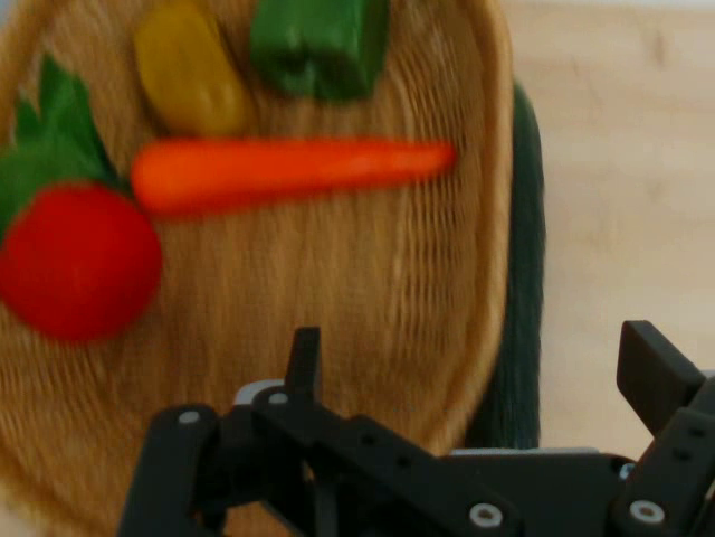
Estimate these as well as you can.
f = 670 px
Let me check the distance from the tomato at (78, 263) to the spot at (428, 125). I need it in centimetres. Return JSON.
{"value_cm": 19.9}
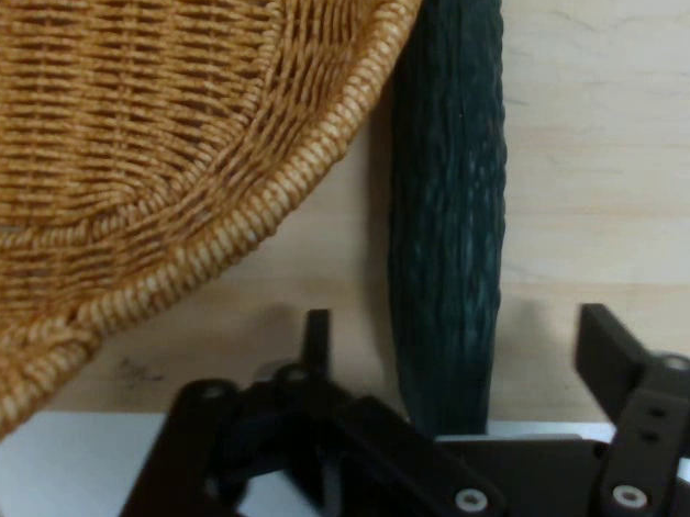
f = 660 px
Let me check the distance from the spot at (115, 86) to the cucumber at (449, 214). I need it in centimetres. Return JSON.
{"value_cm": 12.4}
